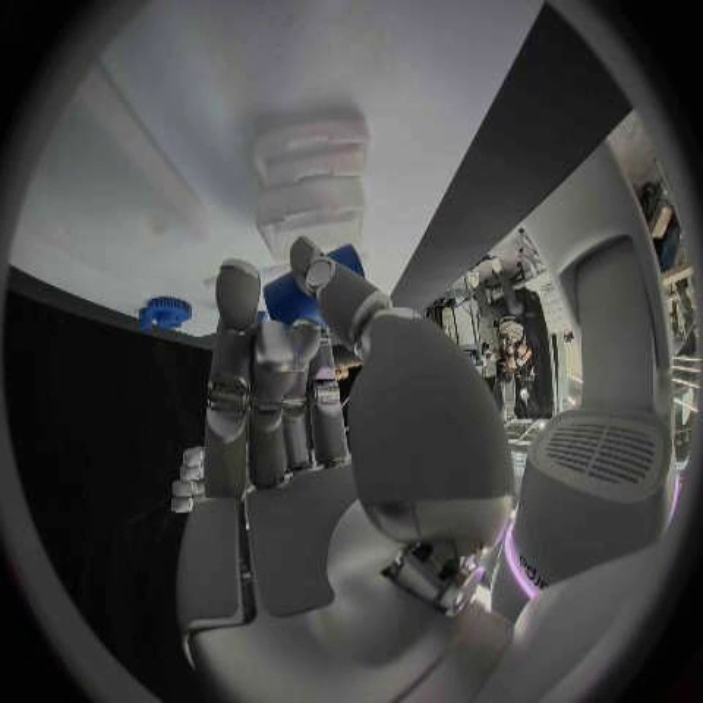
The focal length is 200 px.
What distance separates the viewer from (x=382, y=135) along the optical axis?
0.080 m

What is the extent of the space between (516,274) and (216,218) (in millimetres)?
2792

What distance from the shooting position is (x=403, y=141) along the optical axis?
0.083 meters

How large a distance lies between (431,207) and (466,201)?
0.034m

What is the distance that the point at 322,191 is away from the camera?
112 millimetres

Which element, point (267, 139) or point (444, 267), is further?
point (444, 267)

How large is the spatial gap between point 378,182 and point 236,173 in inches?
3.43

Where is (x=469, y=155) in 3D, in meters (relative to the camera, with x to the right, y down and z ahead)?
(0.081, -0.102, 0.090)

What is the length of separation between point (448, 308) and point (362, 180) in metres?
1.483

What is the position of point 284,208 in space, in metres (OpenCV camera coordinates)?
(-0.042, -0.078, 0.119)

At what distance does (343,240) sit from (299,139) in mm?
89

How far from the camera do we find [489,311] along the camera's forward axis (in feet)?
6.918

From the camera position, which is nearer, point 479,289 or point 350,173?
point 350,173

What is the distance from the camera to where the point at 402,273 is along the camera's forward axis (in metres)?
0.240

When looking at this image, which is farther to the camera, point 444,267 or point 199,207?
point 444,267

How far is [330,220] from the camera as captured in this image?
13.8 centimetres

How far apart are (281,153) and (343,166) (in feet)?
0.117

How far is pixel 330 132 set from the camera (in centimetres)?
7.6

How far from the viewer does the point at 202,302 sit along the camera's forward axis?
0.219 m

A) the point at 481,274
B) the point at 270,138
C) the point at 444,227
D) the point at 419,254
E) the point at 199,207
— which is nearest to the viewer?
the point at 270,138

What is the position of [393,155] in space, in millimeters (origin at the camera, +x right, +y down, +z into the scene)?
(28, -91, 92)

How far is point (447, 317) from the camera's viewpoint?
4.462ft

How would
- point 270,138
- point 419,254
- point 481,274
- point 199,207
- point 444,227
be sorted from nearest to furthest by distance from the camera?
point 270,138 → point 199,207 → point 444,227 → point 419,254 → point 481,274
